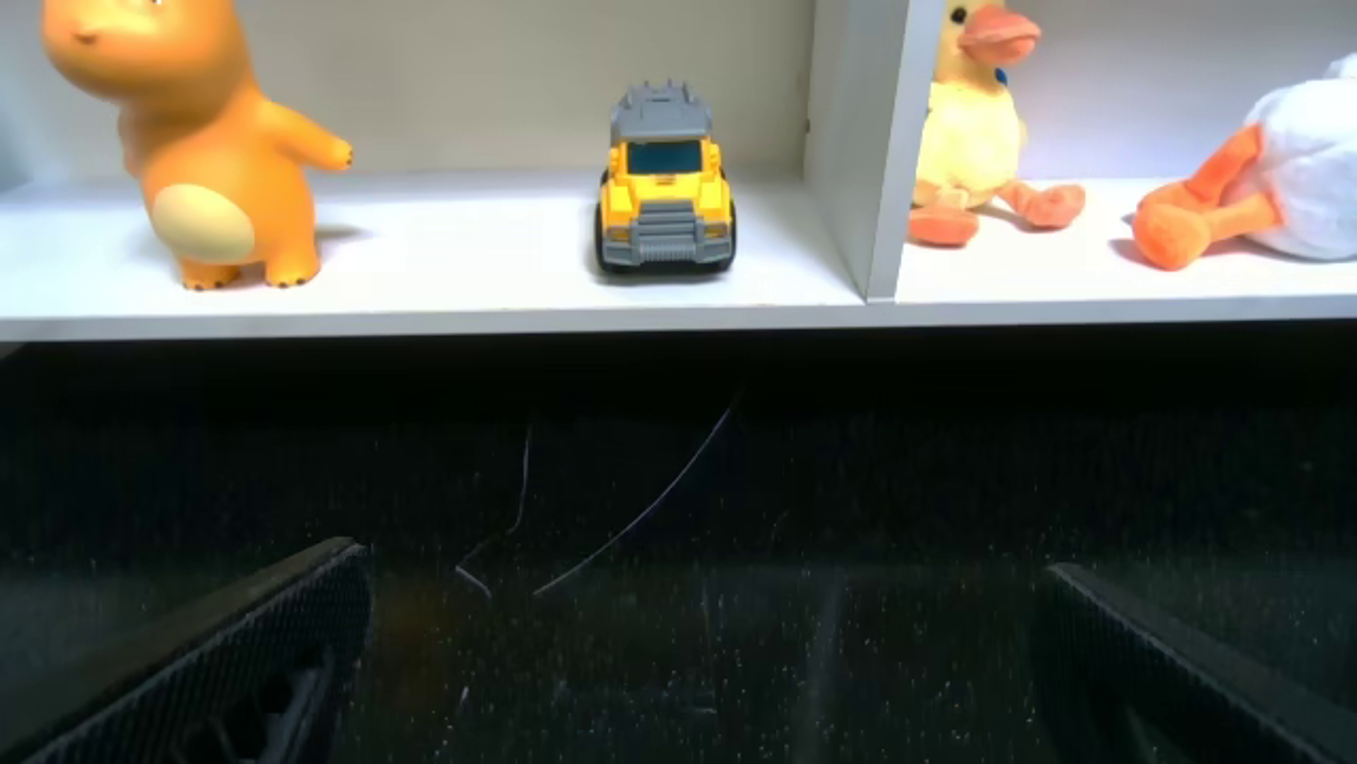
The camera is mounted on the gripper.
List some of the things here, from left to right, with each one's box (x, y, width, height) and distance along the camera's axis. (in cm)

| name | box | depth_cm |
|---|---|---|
| orange dinosaur toy | [42, 0, 310, 291] | 28.3 |
| yellow toy truck | [596, 83, 140, 191] | 28.6 |
| yellow duck plush toy | [910, 0, 176, 246] | 33.7 |
| white plush toy | [1134, 53, 223, 217] | 29.4 |

